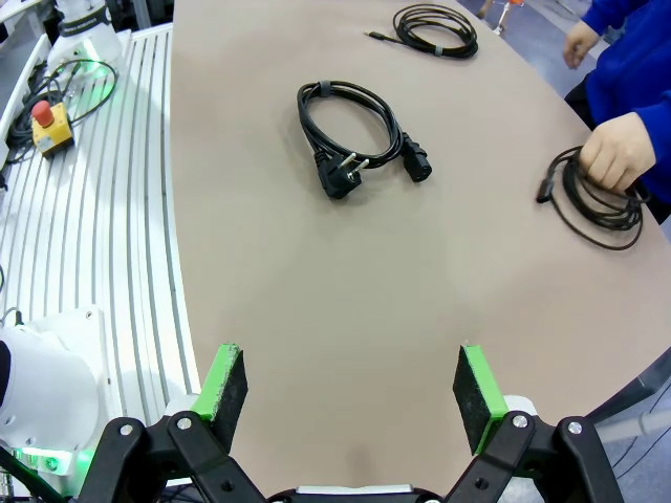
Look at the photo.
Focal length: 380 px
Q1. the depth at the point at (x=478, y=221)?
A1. Maybe 367 mm.

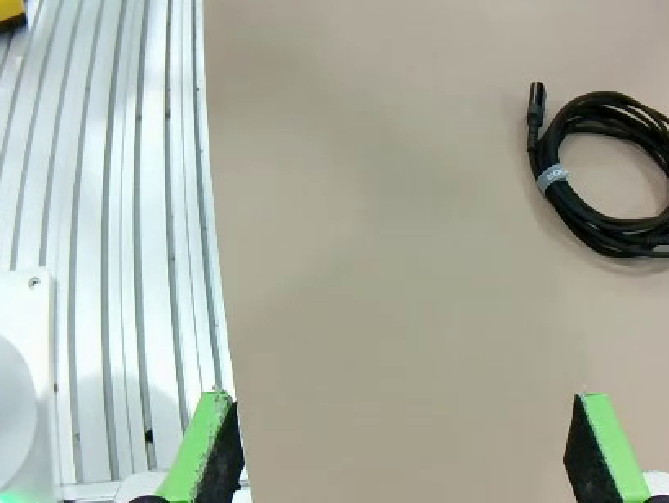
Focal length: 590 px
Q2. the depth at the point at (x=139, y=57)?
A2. Maybe 617 mm.

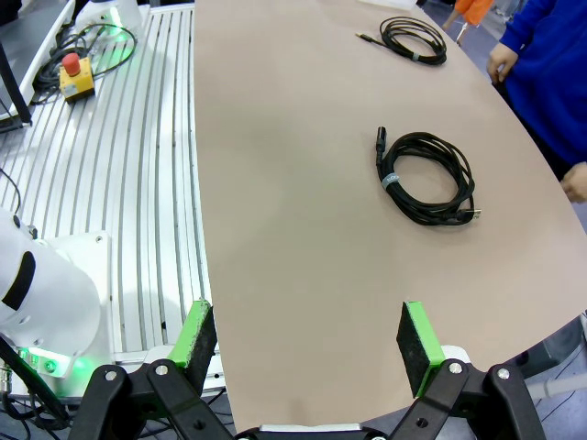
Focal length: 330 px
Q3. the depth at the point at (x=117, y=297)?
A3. Maybe 418 mm.

